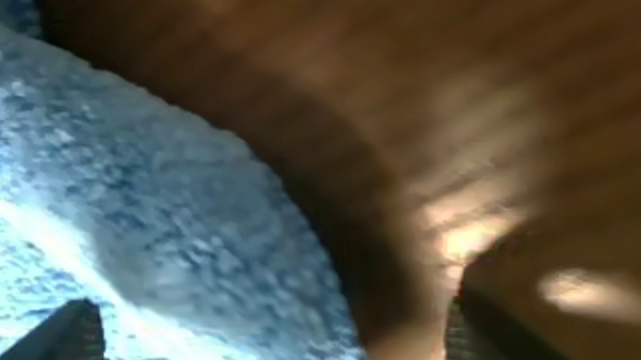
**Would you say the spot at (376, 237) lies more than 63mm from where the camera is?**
yes

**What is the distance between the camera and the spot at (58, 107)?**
about 97mm

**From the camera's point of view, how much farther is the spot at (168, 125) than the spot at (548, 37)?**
about 23mm

